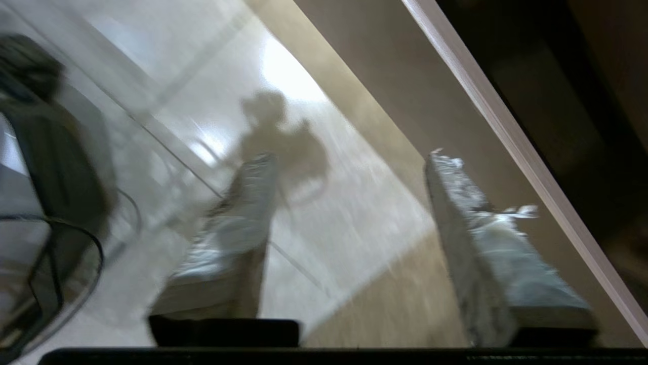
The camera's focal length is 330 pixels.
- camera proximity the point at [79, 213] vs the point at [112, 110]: point at [79, 213]
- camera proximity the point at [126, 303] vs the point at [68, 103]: point at [68, 103]
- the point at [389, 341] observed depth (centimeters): 59.3
